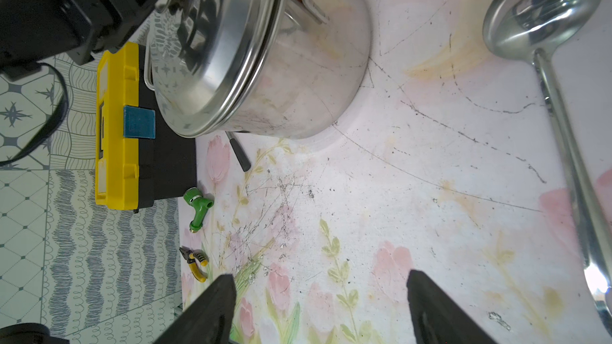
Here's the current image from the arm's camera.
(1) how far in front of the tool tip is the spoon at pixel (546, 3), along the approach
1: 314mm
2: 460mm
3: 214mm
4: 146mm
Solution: 4
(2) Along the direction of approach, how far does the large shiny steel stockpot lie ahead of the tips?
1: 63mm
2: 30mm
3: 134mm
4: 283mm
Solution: 3
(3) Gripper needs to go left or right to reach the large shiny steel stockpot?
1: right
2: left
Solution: 2
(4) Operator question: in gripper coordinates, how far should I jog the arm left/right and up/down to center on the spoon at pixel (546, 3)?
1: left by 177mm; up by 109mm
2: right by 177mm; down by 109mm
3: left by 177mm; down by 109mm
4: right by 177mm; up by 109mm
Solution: 4
